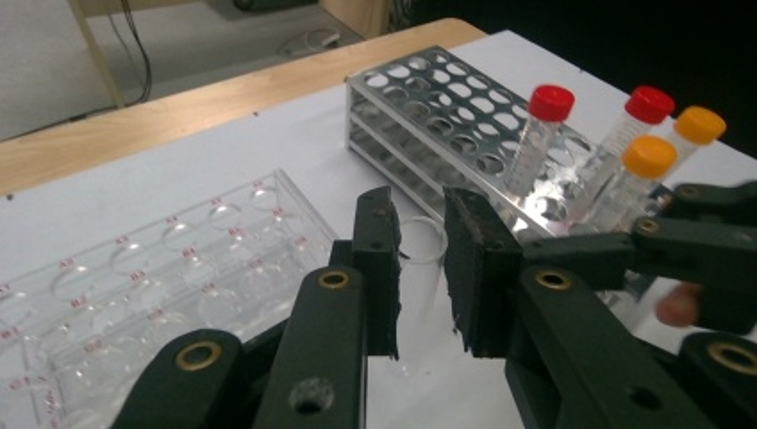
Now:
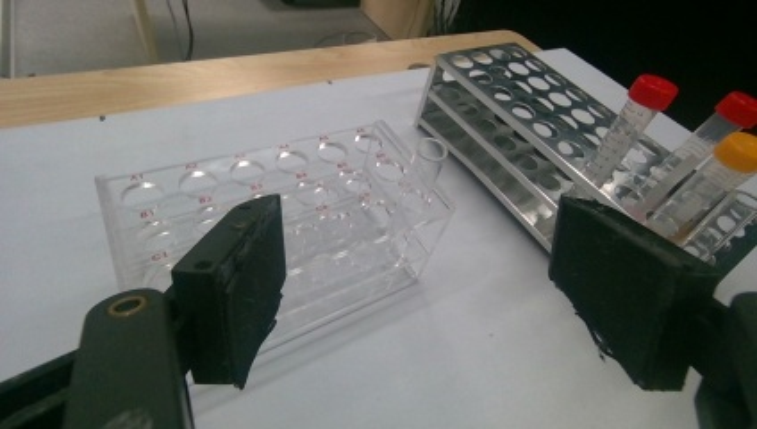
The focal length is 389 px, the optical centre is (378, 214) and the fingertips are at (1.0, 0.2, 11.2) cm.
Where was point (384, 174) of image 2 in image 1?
[281, 232]
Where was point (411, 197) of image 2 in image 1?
[309, 252]
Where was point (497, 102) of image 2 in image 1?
[411, 121]
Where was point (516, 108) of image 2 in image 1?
[434, 123]
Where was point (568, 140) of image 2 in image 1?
[487, 153]
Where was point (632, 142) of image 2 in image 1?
[548, 150]
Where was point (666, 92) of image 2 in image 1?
[564, 103]
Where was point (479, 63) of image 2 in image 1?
[394, 78]
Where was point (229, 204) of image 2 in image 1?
[106, 302]
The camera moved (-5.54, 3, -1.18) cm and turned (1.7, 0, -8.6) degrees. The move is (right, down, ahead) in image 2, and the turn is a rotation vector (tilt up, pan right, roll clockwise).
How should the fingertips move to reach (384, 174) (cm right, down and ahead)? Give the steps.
Same point in image 1: (281, 232)
Lens distortion: small
Corrected for the turn = (281, 232) rotated by (-1.7, 0, 8.6) degrees = (278, 229)
Disparity in x = 278 - 384 = -106 px
Pixels from centre = 278 - 378 = -100 px
Depth = (focal length × move right - pixels from centre × move ahead) / disparity = (389 × (-5.54) - (-100) × (-1.18)) / (-106) = (-2155.06 - 118) / (-106) = -2273.06 / (-106) = 21.4 cm
Right of the camera = (x - centre x) × depth / focal length = (384 - 378) × 21.4 / 389 = 0.3 cm
Down from the camera = (y - centre y) × depth / focal length = (174 - 214) × 21.4 / 389 = -2.2 cm
From the fingertips = (right, down, depth) - fingertips = (0.3, -2.2, 21.4) - (1.0, 0.2, 11.2) = (-0.7, -2.4, 10.2) cm
Is that point where the fingertips would close? no
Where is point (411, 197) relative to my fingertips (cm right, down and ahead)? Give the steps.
Same point in image 1: (309, 252)
Lens distortion: small
Corrected for the turn = (309, 252) rotated by (-1.7, 0, 8.6) degrees = (303, 253)
Disparity in x = 303 - 411 = -108 px
Pixels from centre = 303 - 378 = -75 px
Depth = (focal length × move right - pixels from centre × move ahead) / disparity = (389 × (-5.54) - (-75) × (-1.18)) / (-108) = (-2155.06 - 88.5) / (-108) = -2243.56 / (-108) = 20.8 cm
Right of the camera = (x - centre x) × depth / focal length = (411 - 378) × 20.8 / 389 = 1.8 cm
Down from the camera = (y - centre y) × depth / focal length = (197 - 214) × 20.8 / 389 = -0.9 cm
From the fingertips = (right, down, depth) - fingertips = (1.8, -0.9, 20.8) - (1.0, 0.2, 11.2) = (0.8, -1.1, 9.6) cm
Is that point where the fingertips would close? no
